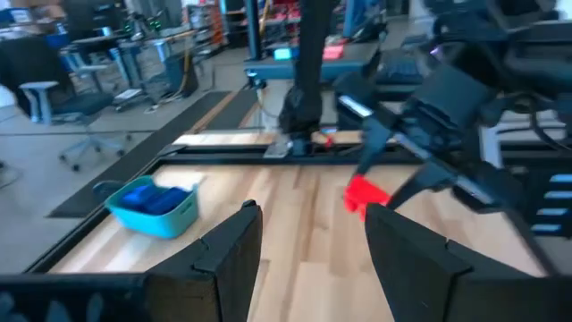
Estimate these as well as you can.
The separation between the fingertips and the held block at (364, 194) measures 16 cm.
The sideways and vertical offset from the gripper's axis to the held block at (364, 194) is 6 cm right and 6 cm down.
